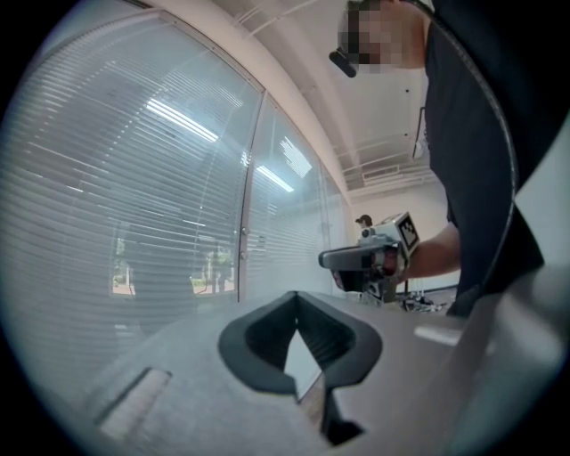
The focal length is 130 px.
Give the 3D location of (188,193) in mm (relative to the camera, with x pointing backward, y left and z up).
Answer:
(-371, 318, 104)

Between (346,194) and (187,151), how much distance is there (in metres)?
3.216

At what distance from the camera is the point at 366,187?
299.3cm

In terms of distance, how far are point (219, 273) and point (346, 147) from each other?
126.67 inches

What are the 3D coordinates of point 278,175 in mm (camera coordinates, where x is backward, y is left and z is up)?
(-796, 55, 308)

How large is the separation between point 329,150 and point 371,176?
139.5 cm

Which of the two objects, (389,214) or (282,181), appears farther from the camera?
(389,214)

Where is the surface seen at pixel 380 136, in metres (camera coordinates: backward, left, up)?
(-2.103, -1.890, 1.811)

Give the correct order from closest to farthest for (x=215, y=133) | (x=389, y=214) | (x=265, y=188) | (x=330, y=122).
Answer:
(x=215, y=133) < (x=265, y=188) < (x=330, y=122) < (x=389, y=214)

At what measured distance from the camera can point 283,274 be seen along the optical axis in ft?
2.261

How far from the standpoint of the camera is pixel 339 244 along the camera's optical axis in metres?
1.727

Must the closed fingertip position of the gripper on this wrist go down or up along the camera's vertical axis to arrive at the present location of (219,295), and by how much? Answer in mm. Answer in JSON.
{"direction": "down", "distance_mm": 181}

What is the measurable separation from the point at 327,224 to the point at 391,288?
1.261 metres

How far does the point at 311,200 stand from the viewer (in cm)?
114.9

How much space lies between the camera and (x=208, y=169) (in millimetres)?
439

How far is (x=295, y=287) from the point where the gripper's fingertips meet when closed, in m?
0.714

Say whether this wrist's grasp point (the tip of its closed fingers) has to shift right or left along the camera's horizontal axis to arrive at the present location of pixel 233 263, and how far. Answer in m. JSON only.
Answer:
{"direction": "left", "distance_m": 0.204}

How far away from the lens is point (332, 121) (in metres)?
2.049

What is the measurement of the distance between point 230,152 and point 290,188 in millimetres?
467

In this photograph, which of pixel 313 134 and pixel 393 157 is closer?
pixel 313 134

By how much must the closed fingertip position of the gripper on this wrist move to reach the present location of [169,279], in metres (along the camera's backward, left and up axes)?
(-0.180, 0.334, -0.095)

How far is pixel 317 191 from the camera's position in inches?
52.55

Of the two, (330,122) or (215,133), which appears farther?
(330,122)

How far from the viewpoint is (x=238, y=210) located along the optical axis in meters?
0.520

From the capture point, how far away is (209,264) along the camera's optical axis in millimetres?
398

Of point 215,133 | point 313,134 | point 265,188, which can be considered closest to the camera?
point 215,133

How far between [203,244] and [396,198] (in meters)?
4.211
